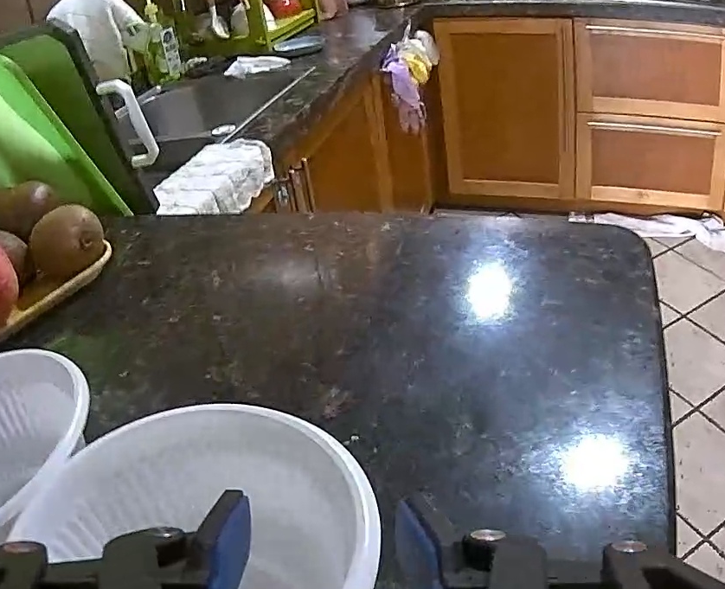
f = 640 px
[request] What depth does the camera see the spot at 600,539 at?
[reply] The distance between the lens and the spot at 600,539 is 0.225 m.
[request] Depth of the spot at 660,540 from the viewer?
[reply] The z-distance from the camera to the spot at 660,540 is 0.218 m.
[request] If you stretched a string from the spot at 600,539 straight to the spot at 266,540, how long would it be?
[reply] The distance separating the spot at 600,539 and the spot at 266,540 is roughly 0.131 m.
